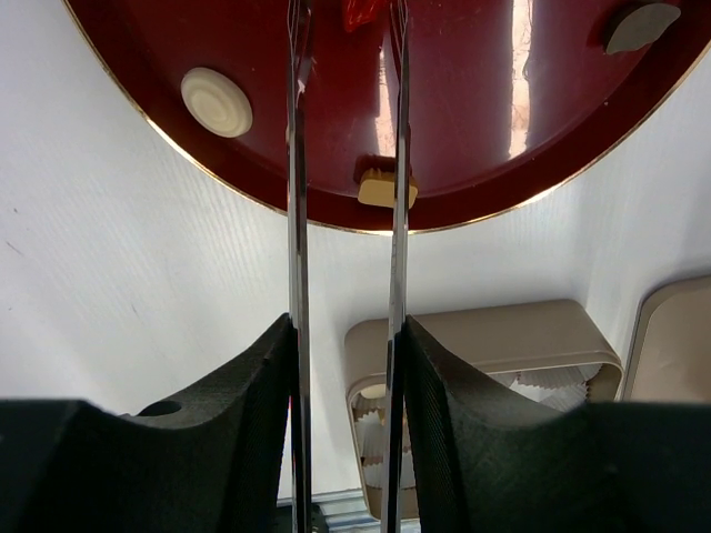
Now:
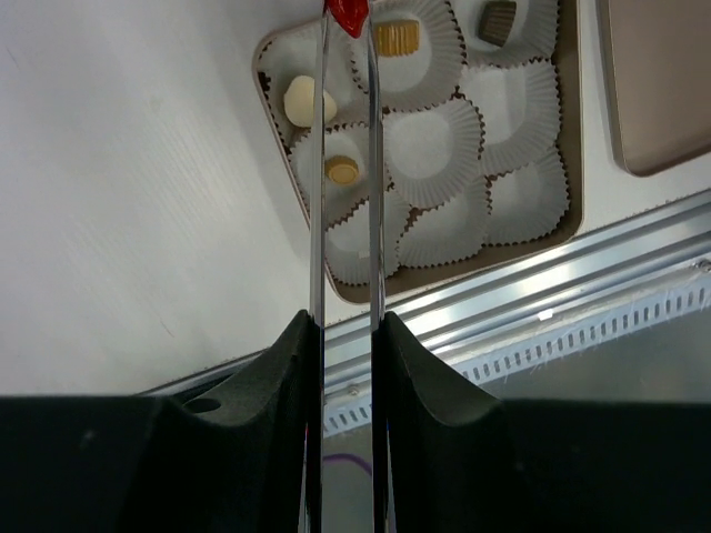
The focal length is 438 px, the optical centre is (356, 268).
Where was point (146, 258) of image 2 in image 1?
hidden
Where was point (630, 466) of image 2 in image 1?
on the gripper
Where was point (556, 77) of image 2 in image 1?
[586, 392]
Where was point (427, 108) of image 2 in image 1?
hidden
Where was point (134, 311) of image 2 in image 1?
hidden
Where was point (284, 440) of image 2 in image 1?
on the gripper
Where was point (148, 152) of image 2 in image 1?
hidden
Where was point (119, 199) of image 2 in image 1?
hidden
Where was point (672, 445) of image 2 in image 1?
on the gripper
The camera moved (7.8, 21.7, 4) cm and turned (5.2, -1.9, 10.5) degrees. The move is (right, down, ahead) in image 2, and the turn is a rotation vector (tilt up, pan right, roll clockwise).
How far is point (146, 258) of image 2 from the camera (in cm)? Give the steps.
Match in image 1: hidden, so can't triangulate
Depth ≈ 34.3 cm
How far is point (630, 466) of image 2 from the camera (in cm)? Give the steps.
Match in image 1: it moves with the camera, so can't triangulate
Depth ≈ 3.1 cm
